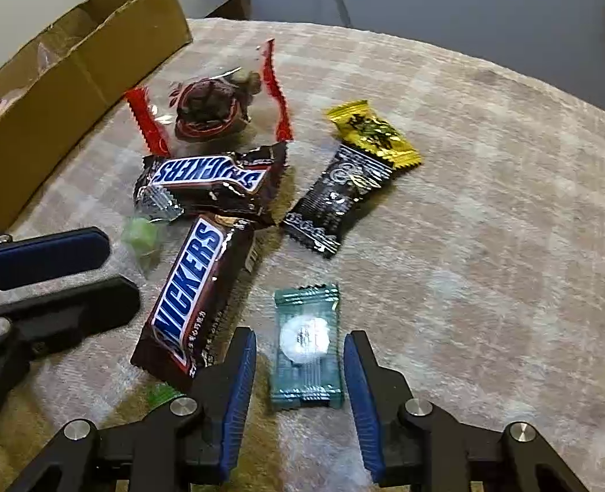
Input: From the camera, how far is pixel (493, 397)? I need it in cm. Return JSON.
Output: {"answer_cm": 10.8}
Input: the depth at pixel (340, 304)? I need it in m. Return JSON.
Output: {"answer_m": 0.136}
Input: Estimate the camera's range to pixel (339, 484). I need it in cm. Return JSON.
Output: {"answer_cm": 10.2}
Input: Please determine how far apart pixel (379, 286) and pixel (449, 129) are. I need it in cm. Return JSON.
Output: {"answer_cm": 9.7}
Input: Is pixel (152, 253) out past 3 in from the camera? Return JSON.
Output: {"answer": true}
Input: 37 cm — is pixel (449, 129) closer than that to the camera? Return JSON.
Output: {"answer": true}
